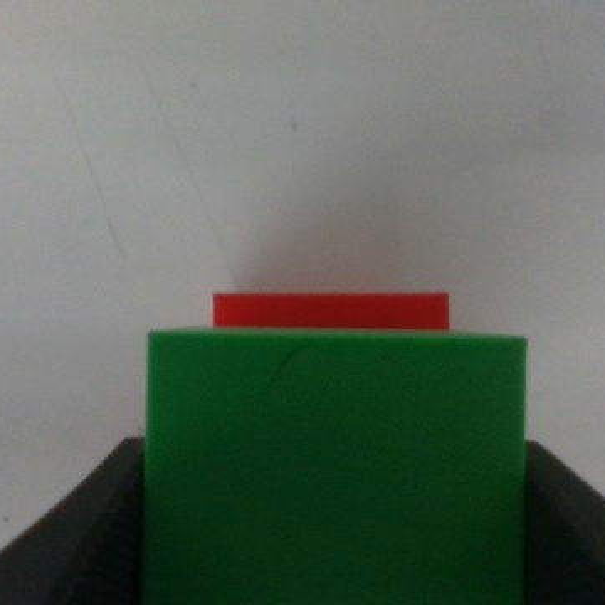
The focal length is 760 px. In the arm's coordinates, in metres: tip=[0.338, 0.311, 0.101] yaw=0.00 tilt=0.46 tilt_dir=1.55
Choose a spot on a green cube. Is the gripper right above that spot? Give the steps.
Green cube: pixel (335, 462)
Going straight down, the gripper lands at: (323, 503)
Error right in the image ≈ 0.001 m
Error up in the image ≈ 0.008 m
Image right, in the arm's axes = (cos(yaw), sin(yaw)) = (cos(0.00), sin(0.00)) = (1.000, 0.000)
Image up, in the arm's axes = (-sin(yaw), cos(yaw)) = (0.000, 1.000)
Move = error right × image right + error up × image up = 0.001 × (1.000, 0.000) + 0.008 × (0.000, 1.000) = (0.001, 0.008) m
Target = tip + move = (0.338, 0.311) + (0.001, 0.008) = (0.339, 0.319) m
Distance to move = √(0.001² + 0.008²) = 0.008 m
Lined up (within 0.02 m)? 0.008 < 0.02, so yes
